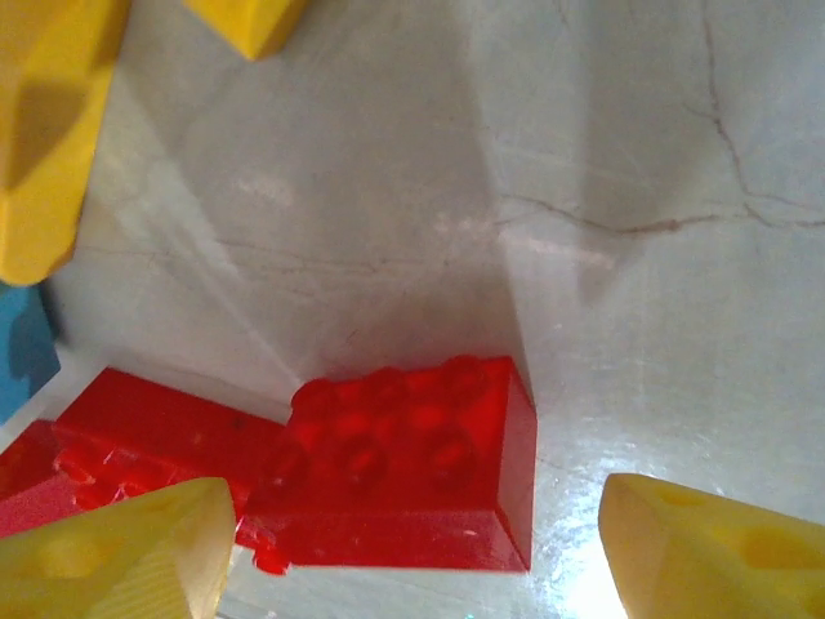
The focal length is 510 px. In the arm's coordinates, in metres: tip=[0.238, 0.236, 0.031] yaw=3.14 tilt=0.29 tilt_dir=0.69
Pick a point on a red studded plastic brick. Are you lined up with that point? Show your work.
Red studded plastic brick: pixel (414, 471)
Going straight down, the gripper lands at: (414, 502)
Error right in the image ≈ 0.001 m
Error up in the image ≈ 0.014 m
Image right, in the arm's axes = (cos(yaw), sin(yaw)) = (cos(3.14), sin(3.14)) = (-1.000, 0.002)
Image up, in the arm's axes = (-sin(yaw), cos(yaw)) = (-0.002, -1.000)
Move = error right × image right + error up × image up = 0.001 × (-1.000, 0.002) + 0.014 × (-0.002, -1.000) = (-0.001, -0.014) m
Target = tip + move = (0.238, 0.236) + (-0.001, -0.014) = (0.237, 0.222) m
Length of the move = √((-0.001)² + (-0.014)²) = 0.014 m
Lined up (within 0.02 m)? 0.014 < 0.02, so yes
